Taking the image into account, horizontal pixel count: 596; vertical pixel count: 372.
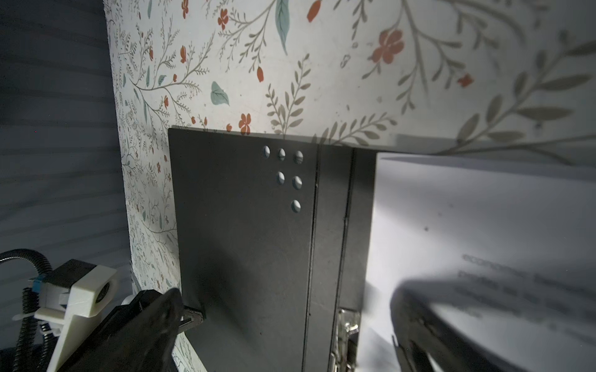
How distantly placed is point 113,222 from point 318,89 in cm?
72.0

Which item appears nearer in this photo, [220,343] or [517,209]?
[517,209]

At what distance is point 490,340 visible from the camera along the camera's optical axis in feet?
0.261

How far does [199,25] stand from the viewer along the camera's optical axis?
190 millimetres

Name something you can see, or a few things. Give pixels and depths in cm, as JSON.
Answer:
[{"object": "black cover", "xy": [245, 225], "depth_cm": 17.7}, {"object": "files", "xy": [467, 209], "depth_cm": 7.9}]

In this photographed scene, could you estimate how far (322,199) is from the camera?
0.405 feet

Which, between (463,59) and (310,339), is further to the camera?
(310,339)

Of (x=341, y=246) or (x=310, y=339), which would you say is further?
(x=310, y=339)

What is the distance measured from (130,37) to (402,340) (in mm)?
482

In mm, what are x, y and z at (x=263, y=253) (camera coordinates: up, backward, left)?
(-54, -166, 19)

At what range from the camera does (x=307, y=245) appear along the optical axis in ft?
0.444

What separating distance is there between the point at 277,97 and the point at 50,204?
0.668 m

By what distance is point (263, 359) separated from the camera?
0.615ft

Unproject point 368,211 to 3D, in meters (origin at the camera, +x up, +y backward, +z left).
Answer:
(-0.015, -0.106, -0.041)

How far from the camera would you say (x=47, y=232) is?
1.654 feet

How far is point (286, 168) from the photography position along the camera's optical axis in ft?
0.446

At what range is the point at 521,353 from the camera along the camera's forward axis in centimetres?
7.4

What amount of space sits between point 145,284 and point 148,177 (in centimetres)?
30.7
